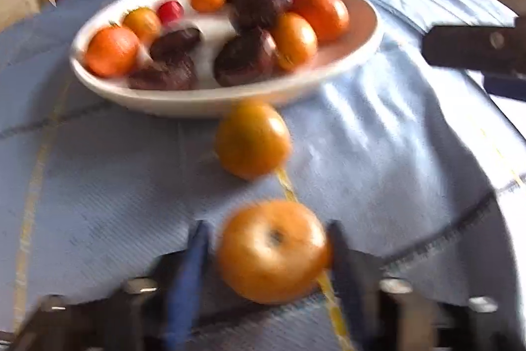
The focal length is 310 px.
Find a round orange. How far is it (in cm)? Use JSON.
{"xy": [271, 255], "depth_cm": 10.2}
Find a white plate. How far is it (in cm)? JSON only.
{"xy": [209, 101], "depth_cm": 14.7}
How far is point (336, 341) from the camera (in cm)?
10.5
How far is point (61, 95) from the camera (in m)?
0.222
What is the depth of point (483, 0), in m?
0.355
